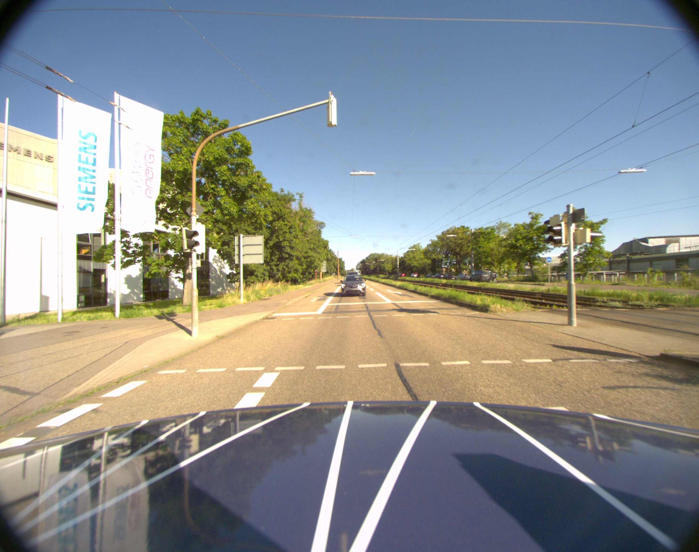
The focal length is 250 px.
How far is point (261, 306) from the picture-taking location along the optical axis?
1387 cm

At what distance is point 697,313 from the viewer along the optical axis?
876 cm

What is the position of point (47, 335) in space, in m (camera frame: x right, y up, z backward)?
(-9.44, -1.77, -7.62)

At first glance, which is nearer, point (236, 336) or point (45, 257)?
point (236, 336)

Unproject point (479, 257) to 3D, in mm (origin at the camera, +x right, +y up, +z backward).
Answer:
(29183, 4753, -55752)

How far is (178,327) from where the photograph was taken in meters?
8.58

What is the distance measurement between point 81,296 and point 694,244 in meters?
89.7

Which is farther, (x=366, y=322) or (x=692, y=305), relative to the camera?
(x=692, y=305)

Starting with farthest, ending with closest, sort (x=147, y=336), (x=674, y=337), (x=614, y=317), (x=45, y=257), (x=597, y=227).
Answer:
(x=597, y=227) > (x=45, y=257) > (x=614, y=317) > (x=147, y=336) > (x=674, y=337)

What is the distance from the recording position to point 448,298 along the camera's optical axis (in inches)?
526

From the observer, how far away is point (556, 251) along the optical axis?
677 centimetres

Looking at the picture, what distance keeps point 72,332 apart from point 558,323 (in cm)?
1530

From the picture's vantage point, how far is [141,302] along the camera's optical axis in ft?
82.6

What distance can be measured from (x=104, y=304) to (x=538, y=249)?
5127cm

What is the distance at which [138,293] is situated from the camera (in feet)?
81.4

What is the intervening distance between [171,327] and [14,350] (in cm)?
320

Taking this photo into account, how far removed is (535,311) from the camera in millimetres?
9829

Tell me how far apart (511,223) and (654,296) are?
45.6 meters

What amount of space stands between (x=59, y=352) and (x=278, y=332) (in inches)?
198

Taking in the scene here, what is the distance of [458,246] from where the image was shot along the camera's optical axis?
62428mm

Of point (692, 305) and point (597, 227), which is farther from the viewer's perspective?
point (597, 227)

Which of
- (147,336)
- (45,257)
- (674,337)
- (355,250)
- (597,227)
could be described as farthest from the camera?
(355,250)

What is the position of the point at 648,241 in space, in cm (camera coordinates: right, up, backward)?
(5662, 710, -4662)
